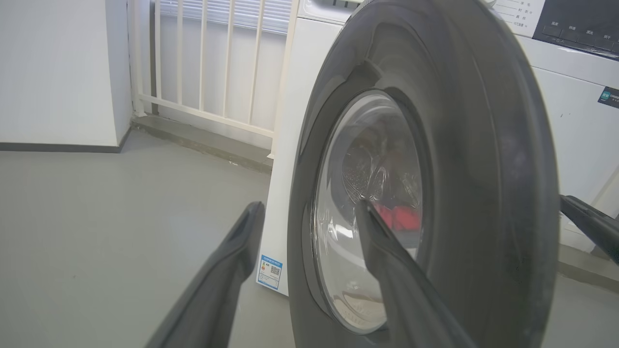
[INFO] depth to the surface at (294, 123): 0.49 meters
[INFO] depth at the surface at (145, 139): 1.72 meters
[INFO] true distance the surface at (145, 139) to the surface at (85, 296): 1.44 meters
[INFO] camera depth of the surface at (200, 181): 1.29 meters
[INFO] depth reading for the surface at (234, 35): 1.40 meters
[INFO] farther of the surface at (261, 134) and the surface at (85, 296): the surface at (261, 134)
